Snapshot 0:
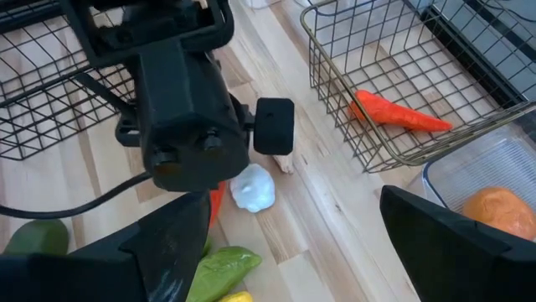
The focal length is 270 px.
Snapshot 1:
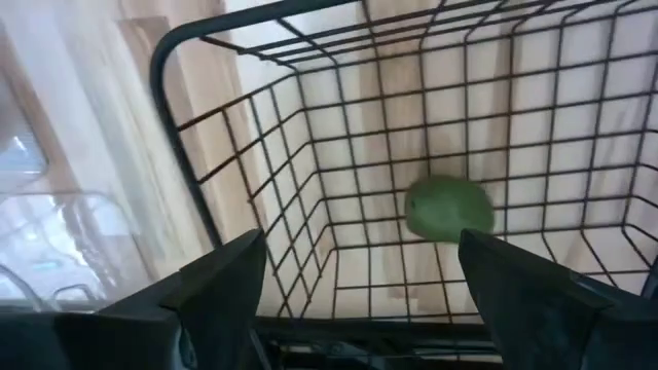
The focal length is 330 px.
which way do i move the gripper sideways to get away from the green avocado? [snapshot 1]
left

